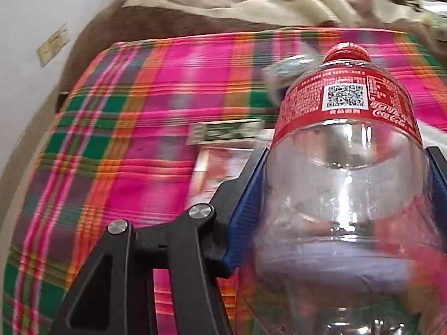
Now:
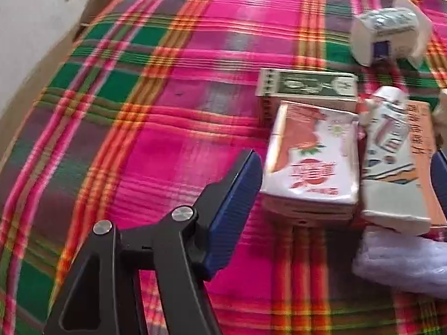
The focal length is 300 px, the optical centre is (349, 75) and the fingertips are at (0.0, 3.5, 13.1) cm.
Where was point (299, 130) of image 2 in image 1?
[215, 168]
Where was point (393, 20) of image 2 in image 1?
[293, 68]
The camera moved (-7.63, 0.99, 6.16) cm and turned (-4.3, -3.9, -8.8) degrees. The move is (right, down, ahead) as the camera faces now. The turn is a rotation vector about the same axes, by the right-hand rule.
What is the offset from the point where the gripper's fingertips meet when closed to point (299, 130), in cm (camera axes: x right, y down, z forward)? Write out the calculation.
In image 1: (215, 168)
Lens distortion: too large to triangulate
Estimated depth: about 17.6 cm
Right of the camera = (x - centre x) * depth / focal length = (299 - 349) * 17.6 / 300 = -2.9 cm
Down from the camera = (y - centre y) * depth / focal length = (130 - 75) * 17.6 / 300 = 3.2 cm
Offset = (right, down, depth) - fingertips = (-2.9, 3.2, 17.6) - (0.0, 3.5, 13.1) = (-2.9, -0.3, 4.5) cm
Between the fingers? no
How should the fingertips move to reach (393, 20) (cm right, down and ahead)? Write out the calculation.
In image 1: (293, 68)
Lens distortion: small
With the camera's turn undone = (293, 68) rotated by (4.3, 3.9, 8.8) degrees = (317, 39)
Parallax in x = 317 - 393 = -76 px
Pixels from centre = 317 - 349 = -32 px
Depth = (focal length * move right - pixels from centre * move ahead) / parallax = (300 * (-7.63) - (-32) * 6.16) / (-76) = (-2289 - (-197.12)) / (-76) = -2091.88 / (-76) = 27.5 cm
Right of the camera = (x - centre x) * depth / focal length = (393 - 349) * 27.5 / 300 = 4.0 cm
Down from the camera = (y - centre y) * depth / focal length = (20 - 75) * 27.5 / 300 = -5.0 cm
Offset = (right, down, depth) - fingertips = (4.0, -5.0, 27.5) - (0.0, 3.5, 13.1) = (4.0, -8.5, 14.4) cm
Between the fingers? no
